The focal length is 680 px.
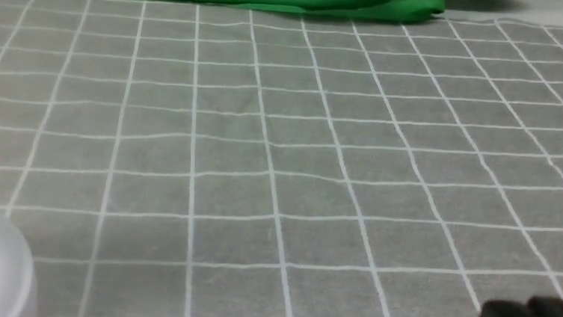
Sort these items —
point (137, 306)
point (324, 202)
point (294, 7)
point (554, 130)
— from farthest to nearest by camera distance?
point (294, 7) > point (554, 130) > point (324, 202) > point (137, 306)

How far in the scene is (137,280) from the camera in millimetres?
318

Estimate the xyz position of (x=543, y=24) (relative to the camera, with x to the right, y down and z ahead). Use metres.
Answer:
(0.251, -0.129, 0.664)

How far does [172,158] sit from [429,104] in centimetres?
20.5

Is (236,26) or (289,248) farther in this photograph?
(236,26)

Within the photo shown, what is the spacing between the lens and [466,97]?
519 millimetres

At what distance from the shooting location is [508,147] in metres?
0.466

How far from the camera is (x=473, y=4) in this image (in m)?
0.683

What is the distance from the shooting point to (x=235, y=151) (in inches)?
16.40

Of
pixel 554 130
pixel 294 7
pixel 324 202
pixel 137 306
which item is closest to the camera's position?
pixel 137 306

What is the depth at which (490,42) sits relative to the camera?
0.612 m

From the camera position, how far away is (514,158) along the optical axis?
1.496 ft

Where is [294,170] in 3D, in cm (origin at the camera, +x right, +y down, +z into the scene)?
(0.8, 0.7, 40.9)

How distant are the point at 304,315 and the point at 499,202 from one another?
160 mm

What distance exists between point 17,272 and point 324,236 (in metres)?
0.158

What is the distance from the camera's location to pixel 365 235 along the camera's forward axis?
1.212 ft

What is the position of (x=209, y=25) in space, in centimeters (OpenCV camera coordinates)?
(-6.0, -11.1, 56.1)

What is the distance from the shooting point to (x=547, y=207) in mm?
414

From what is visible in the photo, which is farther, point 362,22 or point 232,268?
point 362,22

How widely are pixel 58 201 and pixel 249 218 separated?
0.102 m

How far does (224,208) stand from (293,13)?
0.286 metres

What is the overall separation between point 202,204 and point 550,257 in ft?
0.632

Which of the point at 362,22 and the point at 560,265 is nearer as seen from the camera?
the point at 560,265
